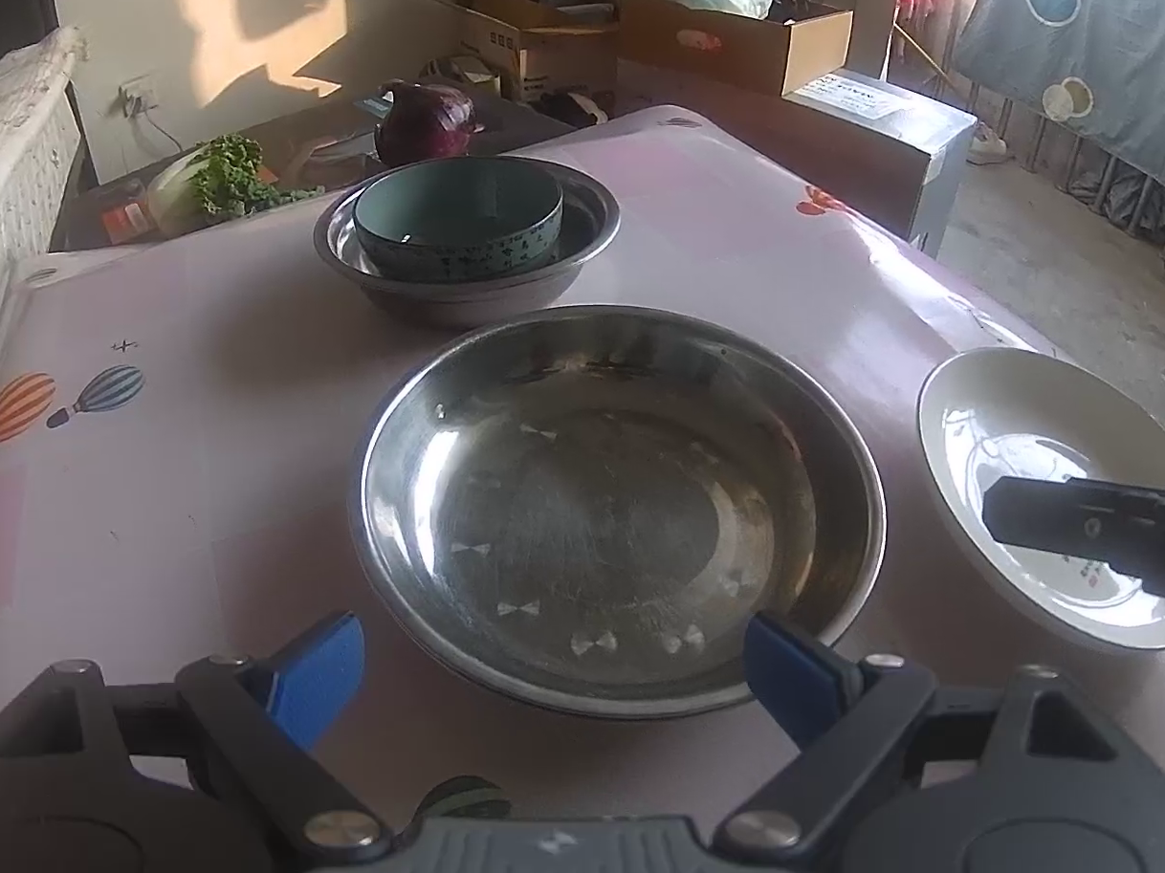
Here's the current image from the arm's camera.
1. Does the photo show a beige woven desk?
nope
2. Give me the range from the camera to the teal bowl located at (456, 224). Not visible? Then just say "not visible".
0.411 m
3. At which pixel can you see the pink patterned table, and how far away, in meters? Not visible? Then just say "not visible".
(184, 425), 0.330 m
